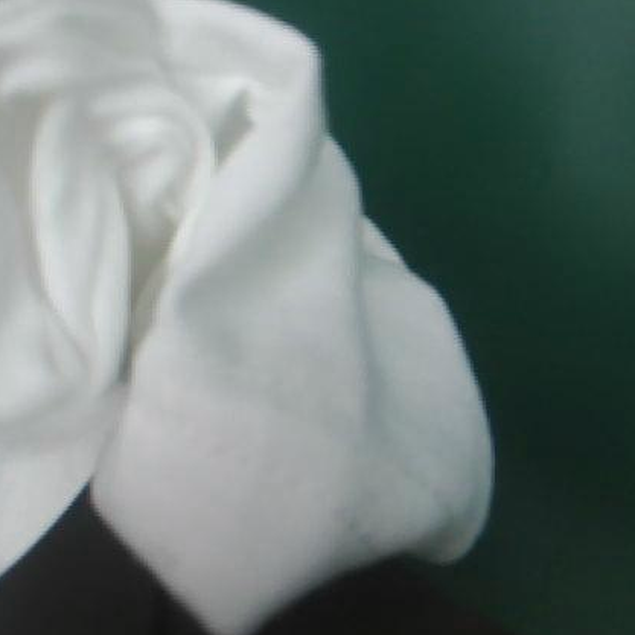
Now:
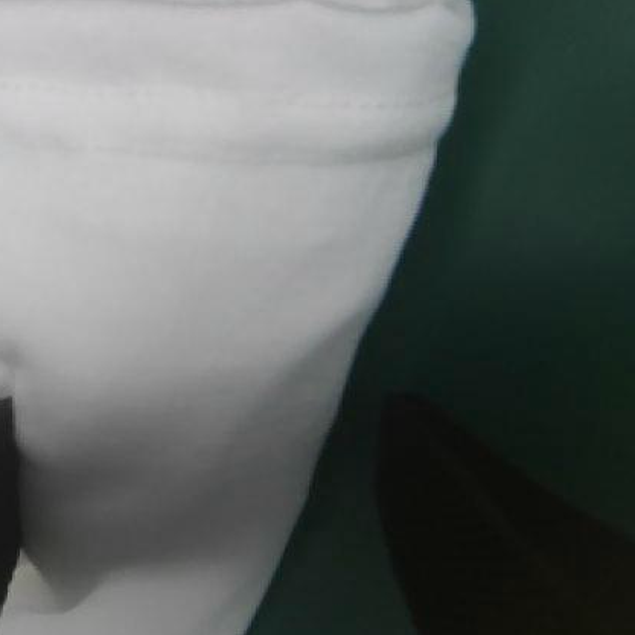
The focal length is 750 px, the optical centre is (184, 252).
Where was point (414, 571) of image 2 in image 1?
on the gripper
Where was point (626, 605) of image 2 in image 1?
on the gripper
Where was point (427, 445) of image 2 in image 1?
on the gripper
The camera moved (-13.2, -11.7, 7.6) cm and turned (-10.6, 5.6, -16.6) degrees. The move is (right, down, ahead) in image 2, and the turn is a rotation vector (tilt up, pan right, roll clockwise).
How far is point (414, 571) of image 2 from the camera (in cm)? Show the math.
Same point in image 1: it moves with the camera, so can't triangulate
Depth by eye ≈ 10.6 cm
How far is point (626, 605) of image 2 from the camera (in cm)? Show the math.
Same point in image 1: it moves with the camera, so can't triangulate
Depth by eye ≈ 6.4 cm
